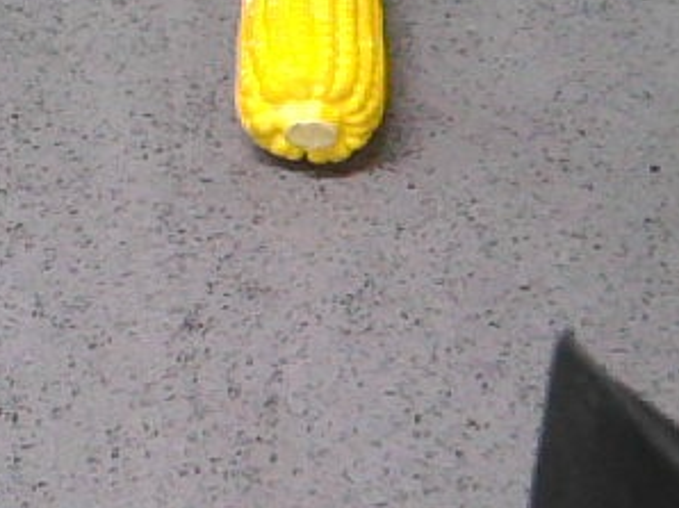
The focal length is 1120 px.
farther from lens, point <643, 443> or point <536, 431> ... Point <536, 431>.
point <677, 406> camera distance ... 13 in.
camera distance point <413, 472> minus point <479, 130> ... -3 in.
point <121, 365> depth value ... 13 in.
